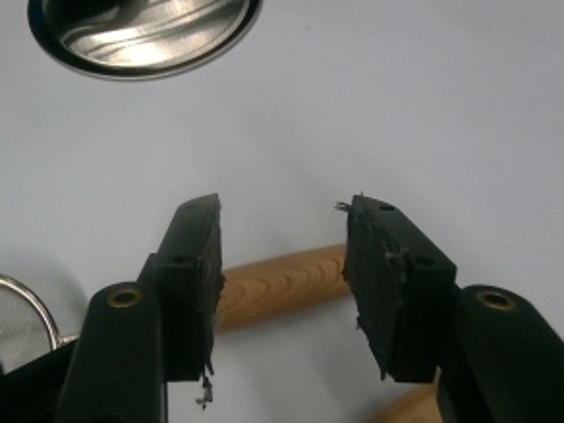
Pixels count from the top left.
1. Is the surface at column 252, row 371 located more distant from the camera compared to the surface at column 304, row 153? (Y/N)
N
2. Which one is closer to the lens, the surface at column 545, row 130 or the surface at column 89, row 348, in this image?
surface at column 89, row 348
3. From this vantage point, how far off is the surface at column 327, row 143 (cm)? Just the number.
21.7
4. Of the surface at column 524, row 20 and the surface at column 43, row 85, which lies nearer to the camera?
surface at column 43, row 85
